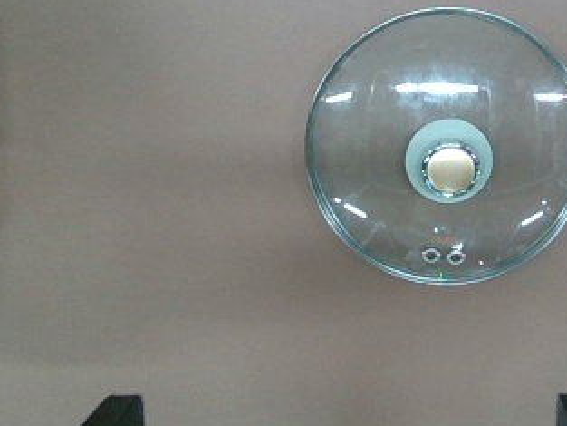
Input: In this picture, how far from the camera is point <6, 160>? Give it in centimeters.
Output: 65.2
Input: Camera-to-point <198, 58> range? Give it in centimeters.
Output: 59.4
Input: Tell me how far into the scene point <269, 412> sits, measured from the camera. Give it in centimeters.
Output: 68.8
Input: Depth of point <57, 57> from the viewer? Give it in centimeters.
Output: 61.4
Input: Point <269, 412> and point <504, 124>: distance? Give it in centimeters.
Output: 34.7
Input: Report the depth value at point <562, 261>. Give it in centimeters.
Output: 59.3
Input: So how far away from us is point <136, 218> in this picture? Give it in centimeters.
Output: 64.8
